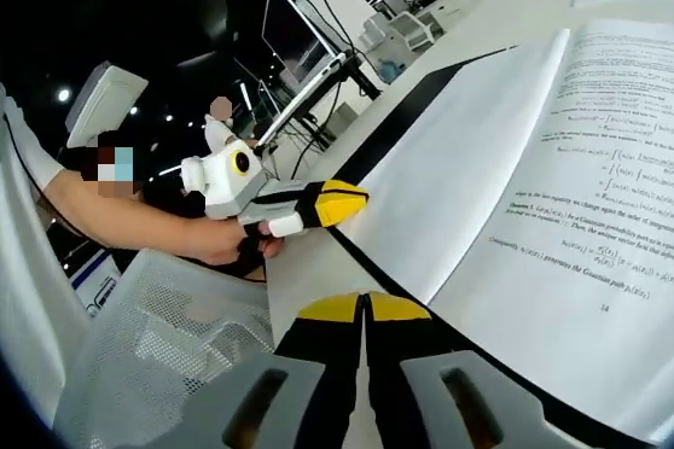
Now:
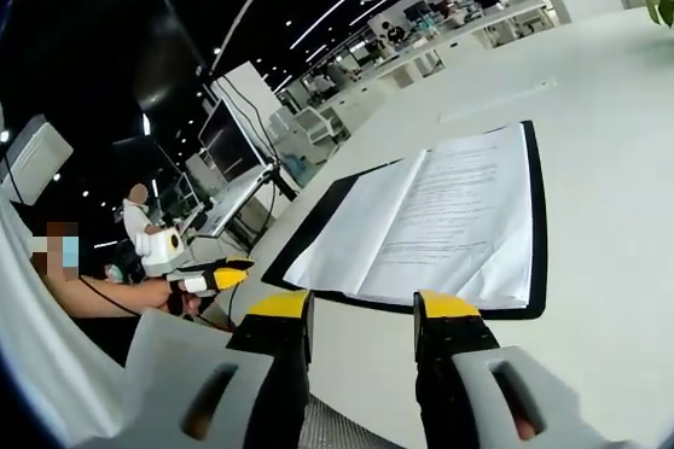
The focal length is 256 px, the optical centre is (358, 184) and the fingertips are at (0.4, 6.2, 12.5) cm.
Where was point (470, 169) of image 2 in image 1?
[663, 66]
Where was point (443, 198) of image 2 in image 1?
[636, 102]
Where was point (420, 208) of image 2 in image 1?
[590, 112]
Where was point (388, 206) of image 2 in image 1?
[520, 105]
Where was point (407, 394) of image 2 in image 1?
out of view
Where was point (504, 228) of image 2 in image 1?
out of view
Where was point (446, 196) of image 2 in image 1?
[636, 101]
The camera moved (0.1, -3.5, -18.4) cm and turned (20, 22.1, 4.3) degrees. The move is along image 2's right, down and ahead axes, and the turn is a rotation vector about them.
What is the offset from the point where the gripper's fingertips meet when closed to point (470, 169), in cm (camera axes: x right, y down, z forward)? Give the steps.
Same point in image 1: (663, 66)
Lens distortion: too large to triangulate
Estimated depth ≈ 32.9 cm
Right of the camera ≈ 15.4 cm
Down from the camera ≈ -2.1 cm
From the fingertips = (right, down, depth) - fingertips = (15.4, -2.1, 32.9) - (0.4, 6.2, 12.5) = (15.0, -8.3, 20.4) cm
Is that point where the fingertips would close? no
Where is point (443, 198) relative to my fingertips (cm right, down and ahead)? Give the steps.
Same point in image 1: (636, 102)
Lens distortion: too large to triangulate
Estimated depth ≈ 31.5 cm
Right of the camera ≈ 10.9 cm
Down from the camera ≈ 1.8 cm
From the fingertips = (right, down, depth) - fingertips = (10.9, 1.8, 31.5) - (0.4, 6.2, 12.5) = (10.5, -4.4, 19.0) cm
Is that point where the fingertips would close? no
